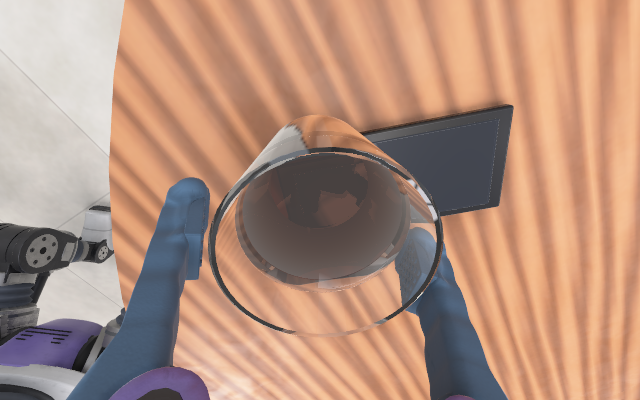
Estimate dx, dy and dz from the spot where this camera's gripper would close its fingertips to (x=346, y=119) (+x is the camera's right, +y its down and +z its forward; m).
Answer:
(0.021, -0.064, 0.029)

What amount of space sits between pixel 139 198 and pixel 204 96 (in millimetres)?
88

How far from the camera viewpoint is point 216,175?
177 millimetres

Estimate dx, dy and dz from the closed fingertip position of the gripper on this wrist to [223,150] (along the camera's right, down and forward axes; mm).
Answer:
(-59, -46, 35)

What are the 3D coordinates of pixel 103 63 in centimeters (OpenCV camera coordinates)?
(-65.6, -41.4, 78.7)

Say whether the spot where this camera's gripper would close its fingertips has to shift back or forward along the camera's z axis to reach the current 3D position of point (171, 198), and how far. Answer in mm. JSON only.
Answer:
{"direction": "back", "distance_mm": 30}

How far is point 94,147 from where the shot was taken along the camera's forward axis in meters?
0.897

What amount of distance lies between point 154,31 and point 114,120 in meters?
0.059

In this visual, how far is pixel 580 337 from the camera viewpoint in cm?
27.5

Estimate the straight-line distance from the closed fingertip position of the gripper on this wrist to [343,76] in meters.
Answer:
0.090

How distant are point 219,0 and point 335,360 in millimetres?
314

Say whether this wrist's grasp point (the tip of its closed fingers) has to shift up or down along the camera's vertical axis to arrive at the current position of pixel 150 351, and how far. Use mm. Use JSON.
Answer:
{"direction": "down", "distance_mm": 19}

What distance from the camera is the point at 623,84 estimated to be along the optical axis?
0.162 m

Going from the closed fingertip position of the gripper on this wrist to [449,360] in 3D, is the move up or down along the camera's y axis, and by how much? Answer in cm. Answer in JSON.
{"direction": "down", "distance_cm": 3.3}

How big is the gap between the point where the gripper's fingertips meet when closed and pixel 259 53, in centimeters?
10.1

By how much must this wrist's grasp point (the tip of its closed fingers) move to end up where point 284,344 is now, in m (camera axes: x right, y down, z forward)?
(-0.031, 0.131, 0.124)

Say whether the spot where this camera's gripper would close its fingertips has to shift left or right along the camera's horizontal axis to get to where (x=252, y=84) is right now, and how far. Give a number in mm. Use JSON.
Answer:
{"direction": "left", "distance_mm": 36}

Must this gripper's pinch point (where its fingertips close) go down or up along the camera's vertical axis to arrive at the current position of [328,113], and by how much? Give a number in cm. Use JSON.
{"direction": "up", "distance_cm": 6.7}

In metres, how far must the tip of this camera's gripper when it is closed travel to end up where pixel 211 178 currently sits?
0.087

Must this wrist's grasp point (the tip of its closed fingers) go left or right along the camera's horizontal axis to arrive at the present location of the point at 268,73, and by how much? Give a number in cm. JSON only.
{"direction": "left", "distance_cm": 2.6}
